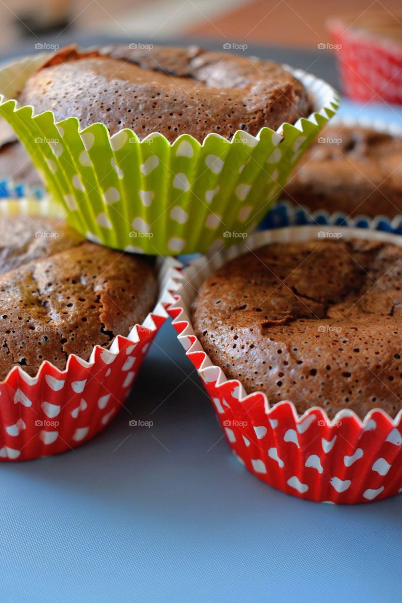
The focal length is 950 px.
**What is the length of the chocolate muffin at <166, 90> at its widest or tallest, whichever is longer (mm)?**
61mm.

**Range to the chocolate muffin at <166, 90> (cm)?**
20.2cm.

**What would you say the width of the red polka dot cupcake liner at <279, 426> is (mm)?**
57mm.

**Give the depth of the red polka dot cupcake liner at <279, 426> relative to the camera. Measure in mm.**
182mm.

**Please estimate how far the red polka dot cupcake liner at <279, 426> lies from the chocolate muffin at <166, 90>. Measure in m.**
0.075m.

